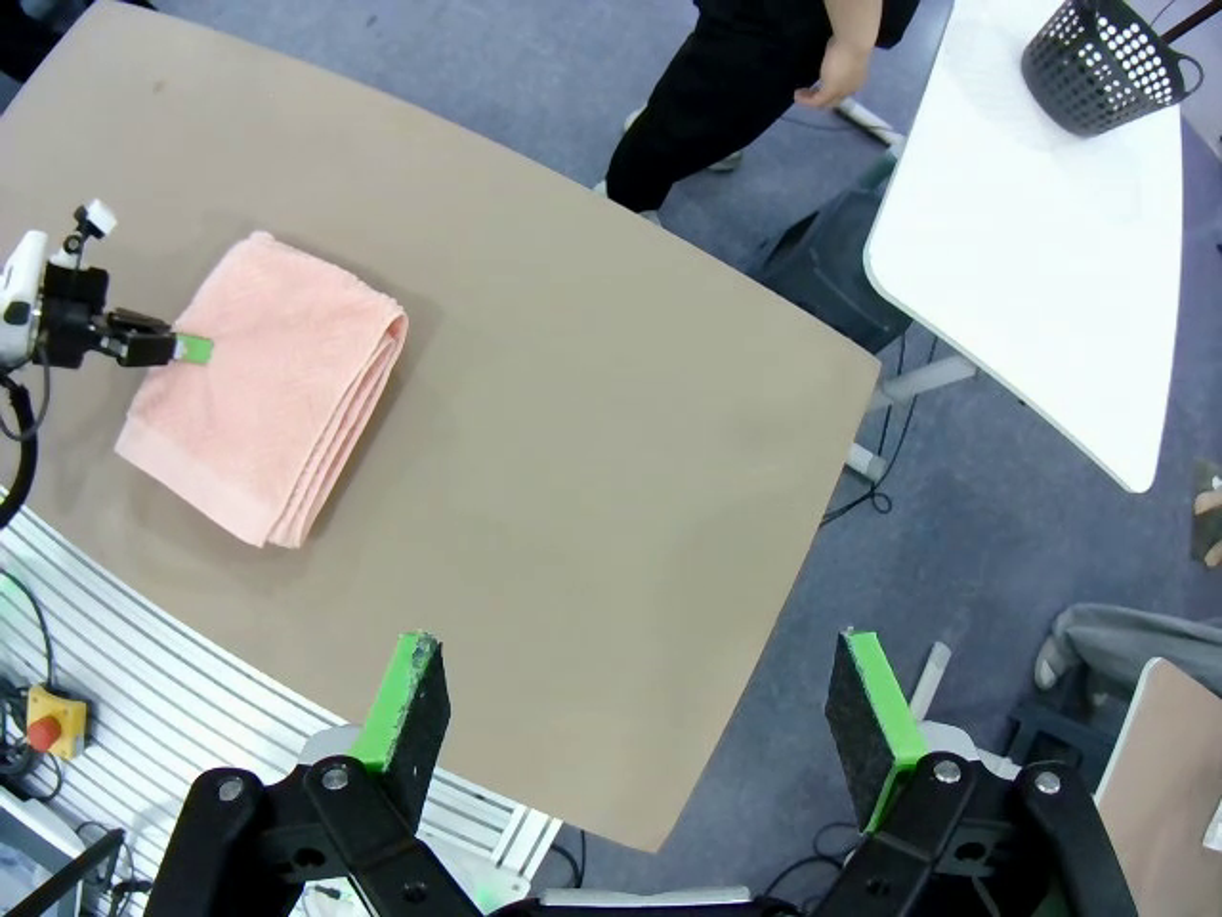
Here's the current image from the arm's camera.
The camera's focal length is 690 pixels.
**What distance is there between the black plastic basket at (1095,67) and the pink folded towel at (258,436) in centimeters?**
Approx. 121.6 centimeters

